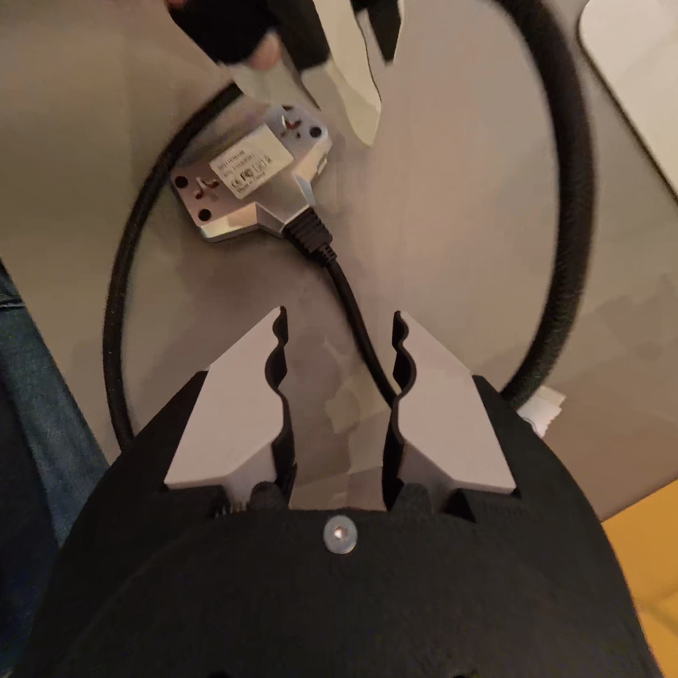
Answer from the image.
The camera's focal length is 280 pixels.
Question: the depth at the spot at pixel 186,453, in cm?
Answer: The depth is 6.7 cm.

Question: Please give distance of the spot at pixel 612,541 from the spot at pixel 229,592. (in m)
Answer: My estimate is 0.229 m.

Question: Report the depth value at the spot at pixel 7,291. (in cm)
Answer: Roughly 19.5 cm.

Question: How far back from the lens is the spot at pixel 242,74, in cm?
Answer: Its depth is about 12.1 cm.

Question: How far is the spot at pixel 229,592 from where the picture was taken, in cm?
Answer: Somewhere near 4.3 cm.

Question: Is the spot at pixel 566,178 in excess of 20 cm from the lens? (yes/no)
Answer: no

